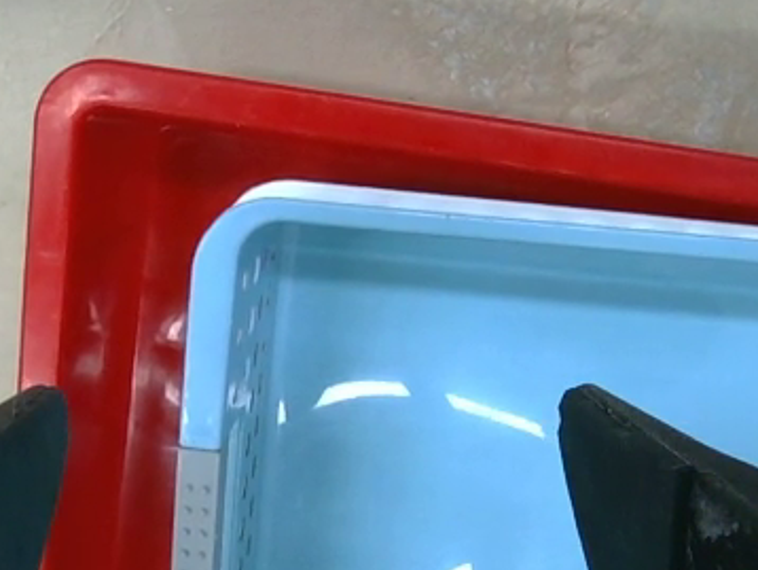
Which direction, left or right, would you tug the tray near (147, 151) to get it farther from the middle of the image? Answer: left
Would the centre of the photo get closer to the tray near (147, 151) if the tray near (147, 151) were nudged slightly rightward? Answer: yes
